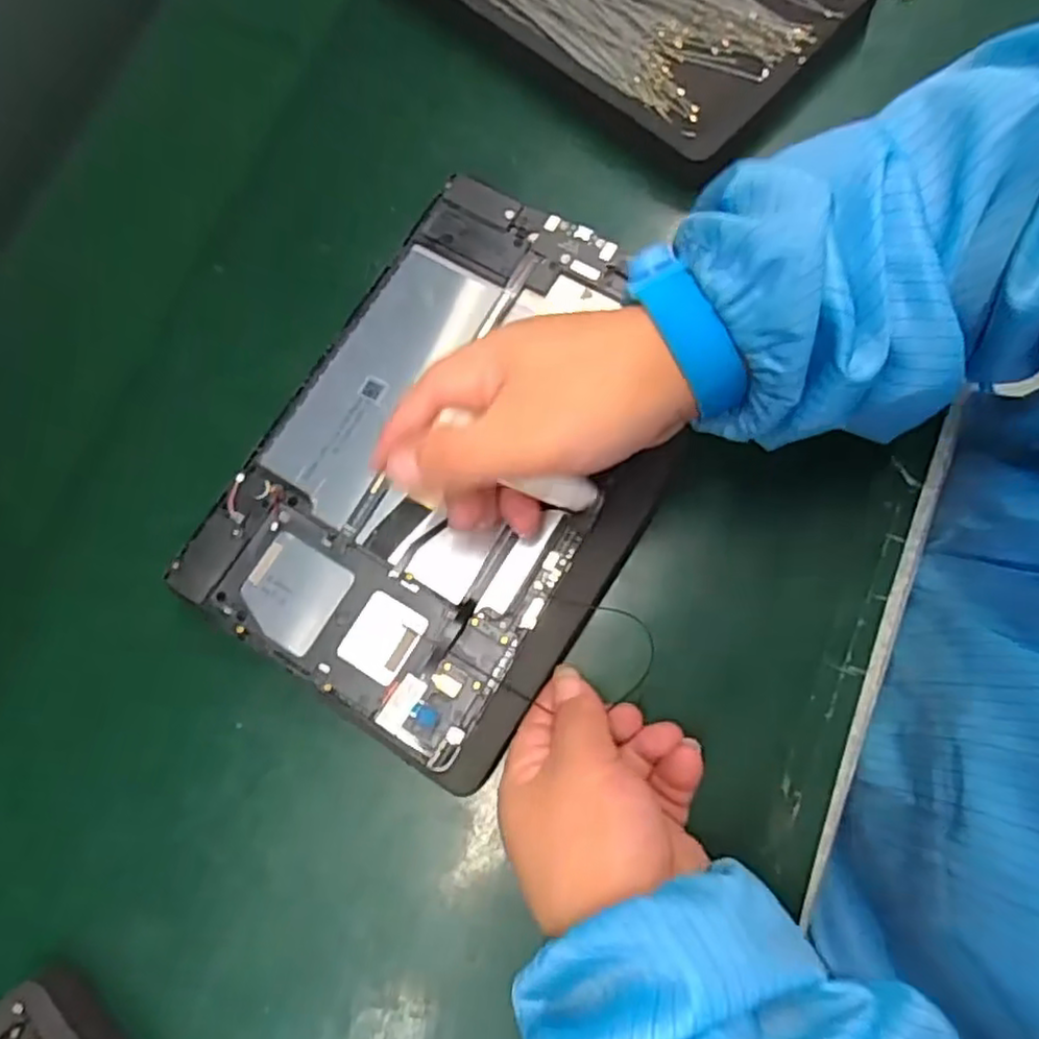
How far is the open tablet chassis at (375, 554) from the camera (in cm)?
32.0
